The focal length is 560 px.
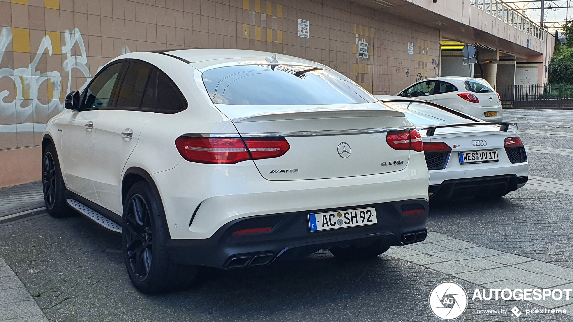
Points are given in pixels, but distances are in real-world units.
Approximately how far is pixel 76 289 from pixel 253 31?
1004cm

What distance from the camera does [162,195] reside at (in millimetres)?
3379

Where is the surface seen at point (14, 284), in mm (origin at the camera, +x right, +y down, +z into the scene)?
(-1918, 872, 3939)

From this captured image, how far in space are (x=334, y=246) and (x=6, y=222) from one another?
3.99 metres

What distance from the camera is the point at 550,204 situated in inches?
263

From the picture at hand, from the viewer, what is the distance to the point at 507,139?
6355 millimetres

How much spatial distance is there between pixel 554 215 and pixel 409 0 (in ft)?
45.0

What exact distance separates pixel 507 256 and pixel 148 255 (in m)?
2.86

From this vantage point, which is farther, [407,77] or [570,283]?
[407,77]

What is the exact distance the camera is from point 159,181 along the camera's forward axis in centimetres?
341

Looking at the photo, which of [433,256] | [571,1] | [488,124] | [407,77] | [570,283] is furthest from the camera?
[571,1]

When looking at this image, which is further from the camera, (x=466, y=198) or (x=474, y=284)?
(x=466, y=198)

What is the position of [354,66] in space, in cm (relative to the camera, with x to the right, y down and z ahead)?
(218, -304, 1797)

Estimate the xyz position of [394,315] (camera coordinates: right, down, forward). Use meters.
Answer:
(0.65, 0.93, 3.35)

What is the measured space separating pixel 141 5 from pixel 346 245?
7819 mm

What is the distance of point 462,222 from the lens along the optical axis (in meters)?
5.87

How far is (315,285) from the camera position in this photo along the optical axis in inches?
153

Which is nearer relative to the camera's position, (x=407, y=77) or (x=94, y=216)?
(x=94, y=216)

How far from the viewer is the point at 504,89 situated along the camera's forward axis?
127ft

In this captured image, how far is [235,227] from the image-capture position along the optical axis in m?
3.13

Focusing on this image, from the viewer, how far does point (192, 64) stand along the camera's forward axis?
3.85 metres

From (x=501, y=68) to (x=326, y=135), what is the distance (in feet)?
172

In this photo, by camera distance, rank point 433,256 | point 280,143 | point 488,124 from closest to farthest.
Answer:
point 280,143 < point 433,256 < point 488,124
